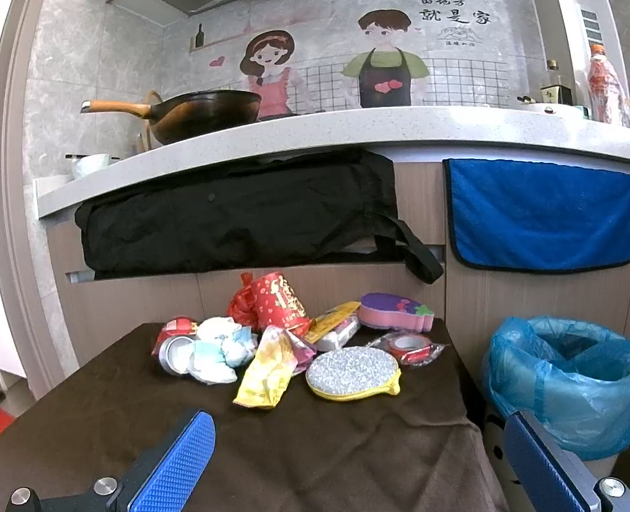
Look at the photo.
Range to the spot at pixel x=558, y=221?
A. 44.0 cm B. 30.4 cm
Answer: A.
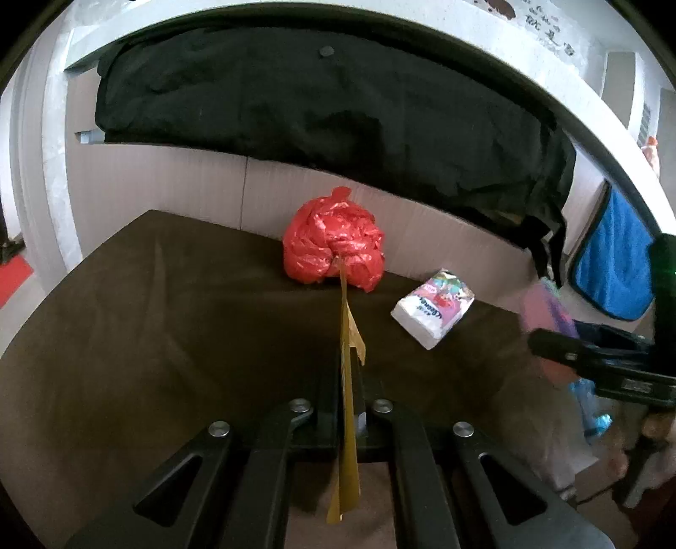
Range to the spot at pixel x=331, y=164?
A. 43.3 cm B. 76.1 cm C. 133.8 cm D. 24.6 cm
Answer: D.
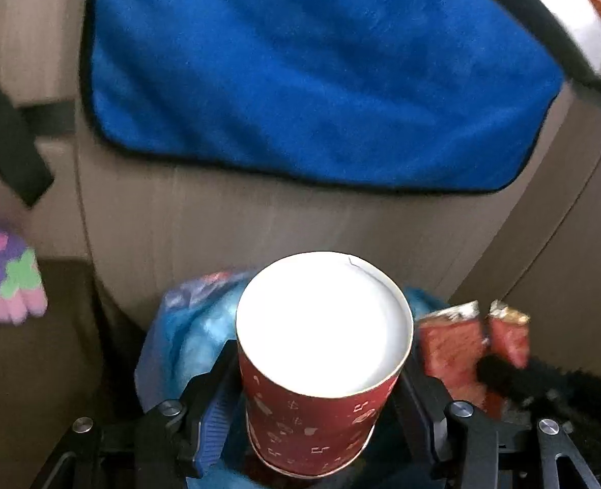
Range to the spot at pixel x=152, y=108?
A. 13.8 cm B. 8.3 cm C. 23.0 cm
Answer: A.
